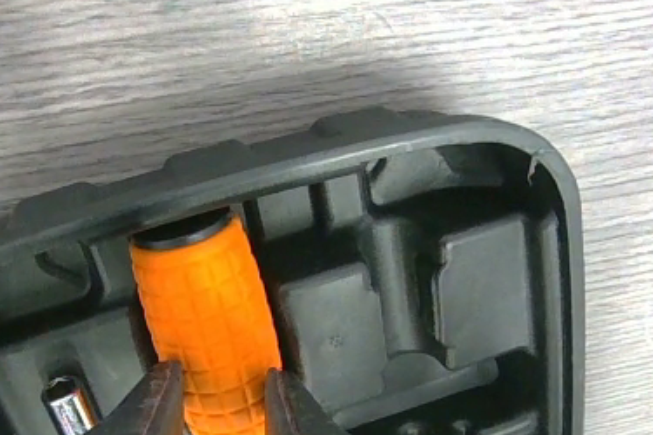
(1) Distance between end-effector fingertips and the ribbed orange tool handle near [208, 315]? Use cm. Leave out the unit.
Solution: 1.8
